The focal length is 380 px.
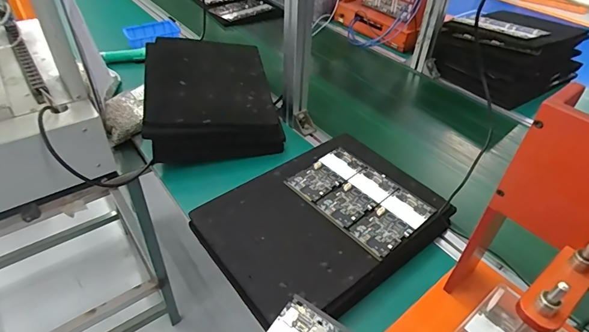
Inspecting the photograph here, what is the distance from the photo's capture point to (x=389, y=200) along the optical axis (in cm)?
61.2

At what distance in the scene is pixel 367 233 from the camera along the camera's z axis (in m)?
0.56

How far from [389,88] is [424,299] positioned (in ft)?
2.43

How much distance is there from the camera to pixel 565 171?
0.31 meters

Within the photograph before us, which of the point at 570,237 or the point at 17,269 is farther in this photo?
the point at 17,269

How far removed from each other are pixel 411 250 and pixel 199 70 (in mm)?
572

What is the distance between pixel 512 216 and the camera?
0.36m

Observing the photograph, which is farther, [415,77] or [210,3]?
[210,3]

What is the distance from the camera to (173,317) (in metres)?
1.24

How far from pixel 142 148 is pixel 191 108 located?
0.473 ft

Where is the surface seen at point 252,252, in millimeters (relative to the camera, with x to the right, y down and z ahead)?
(-61, 124, 539)

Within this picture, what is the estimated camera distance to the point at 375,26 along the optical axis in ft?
4.06

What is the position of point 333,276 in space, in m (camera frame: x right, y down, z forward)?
(0.053, 0.150, 0.511)

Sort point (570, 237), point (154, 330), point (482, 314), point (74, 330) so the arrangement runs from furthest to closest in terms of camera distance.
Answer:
point (154, 330) → point (74, 330) → point (482, 314) → point (570, 237)

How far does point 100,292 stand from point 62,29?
1138 mm

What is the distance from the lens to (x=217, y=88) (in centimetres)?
80.6

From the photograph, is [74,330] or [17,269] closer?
[74,330]

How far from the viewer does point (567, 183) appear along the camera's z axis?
0.32 metres

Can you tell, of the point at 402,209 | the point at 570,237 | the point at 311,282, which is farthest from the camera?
the point at 402,209

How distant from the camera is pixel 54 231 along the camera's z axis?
4.321ft

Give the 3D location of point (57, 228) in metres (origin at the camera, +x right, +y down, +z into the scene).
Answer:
(-0.828, 0.217, 1.316)

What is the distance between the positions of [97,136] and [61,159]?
68 millimetres

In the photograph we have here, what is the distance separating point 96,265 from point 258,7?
1.17 m
